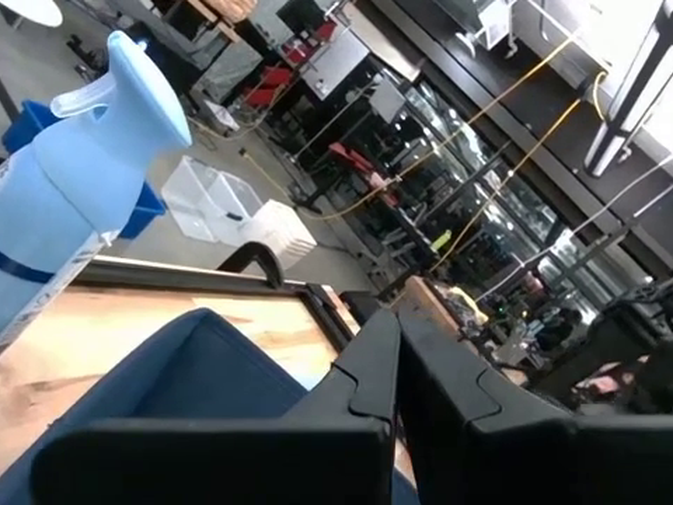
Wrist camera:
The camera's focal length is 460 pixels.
[INFO] depth of the spot at pixel (306, 366): 70.7 centimetres
[INFO] depth of the spot at pixel (236, 413): 35.3 centimetres
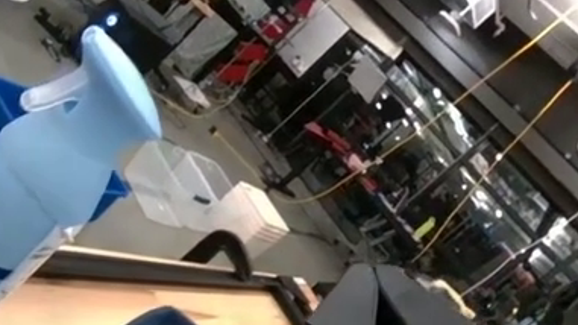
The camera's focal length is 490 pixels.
[INFO] depth of the spot at pixel (0, 280): 25.1 centimetres
[INFO] depth of the spot at pixel (408, 310): 7.6 centimetres
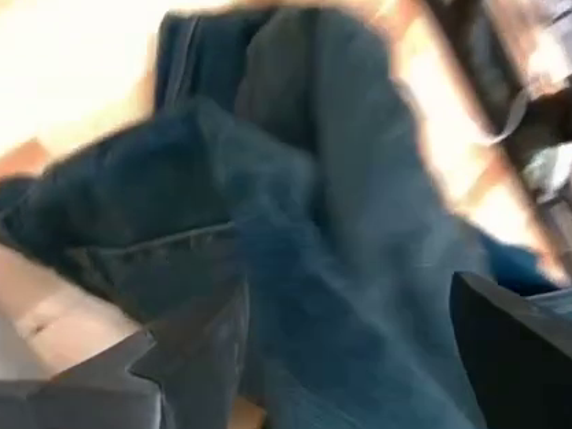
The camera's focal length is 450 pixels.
[INFO] depth of the spot at pixel (469, 177): 45.0 centimetres
[INFO] depth of the spot at pixel (502, 226): 46.9 centimetres
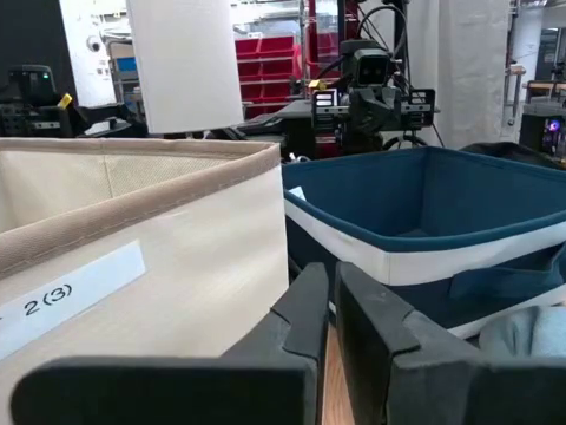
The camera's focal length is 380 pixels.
[INFO] depth of the spot at pixel (59, 265): 13.5 centimetres
[INFO] depth of the spot at pixel (202, 148): 26.3 centimetres
